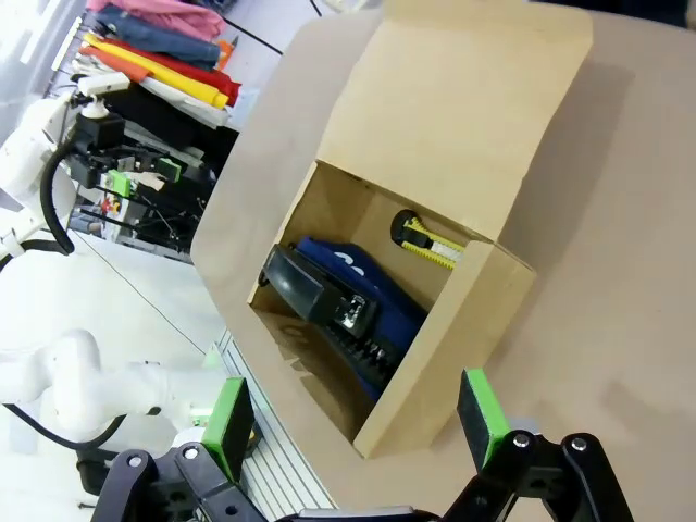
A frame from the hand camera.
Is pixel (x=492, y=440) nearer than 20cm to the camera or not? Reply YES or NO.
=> YES.
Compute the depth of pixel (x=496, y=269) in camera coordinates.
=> 25.2cm.
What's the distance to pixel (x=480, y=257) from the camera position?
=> 24.2cm.
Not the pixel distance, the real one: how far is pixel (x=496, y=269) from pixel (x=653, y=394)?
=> 14.7cm.
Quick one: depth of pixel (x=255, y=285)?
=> 43.3cm.
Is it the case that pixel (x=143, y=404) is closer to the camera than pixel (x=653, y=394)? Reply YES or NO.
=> NO.
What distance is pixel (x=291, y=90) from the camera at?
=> 68.7cm.
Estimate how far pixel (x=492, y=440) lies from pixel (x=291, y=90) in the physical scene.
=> 71.9cm.
